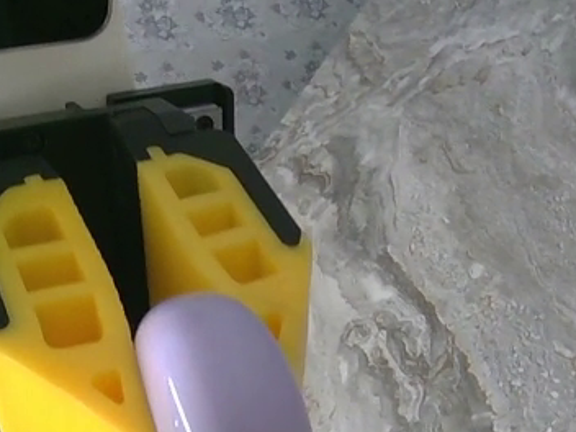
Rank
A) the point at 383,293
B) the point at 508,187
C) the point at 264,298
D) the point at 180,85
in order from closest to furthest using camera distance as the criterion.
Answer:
the point at 264,298 < the point at 180,85 < the point at 508,187 < the point at 383,293

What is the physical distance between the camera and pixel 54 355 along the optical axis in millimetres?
99

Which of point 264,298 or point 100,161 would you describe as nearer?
point 264,298

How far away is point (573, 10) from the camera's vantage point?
1.544ft

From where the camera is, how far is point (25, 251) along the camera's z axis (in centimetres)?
11.4

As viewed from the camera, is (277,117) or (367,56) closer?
(367,56)

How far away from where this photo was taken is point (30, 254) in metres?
0.114

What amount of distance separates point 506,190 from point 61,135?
345 millimetres

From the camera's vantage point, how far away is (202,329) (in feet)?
0.302

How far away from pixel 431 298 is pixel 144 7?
442mm

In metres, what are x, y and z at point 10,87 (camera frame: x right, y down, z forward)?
(-0.064, -0.030, 0.146)

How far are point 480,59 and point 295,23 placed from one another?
11.19 inches

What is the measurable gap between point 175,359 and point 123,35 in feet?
0.310

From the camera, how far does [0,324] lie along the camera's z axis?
102 millimetres

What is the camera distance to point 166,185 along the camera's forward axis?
0.132 metres

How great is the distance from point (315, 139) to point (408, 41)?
121mm

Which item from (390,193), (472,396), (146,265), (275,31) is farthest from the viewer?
(275,31)

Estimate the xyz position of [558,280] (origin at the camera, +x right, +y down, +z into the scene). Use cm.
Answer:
(15.0, 3.7, 37.0)

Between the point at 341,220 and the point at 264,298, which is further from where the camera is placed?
the point at 341,220

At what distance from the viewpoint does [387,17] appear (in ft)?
2.161

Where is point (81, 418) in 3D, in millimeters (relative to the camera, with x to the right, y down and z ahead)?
(-33, 32, 95)

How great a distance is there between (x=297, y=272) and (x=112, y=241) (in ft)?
0.198

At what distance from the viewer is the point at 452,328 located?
40.6 centimetres
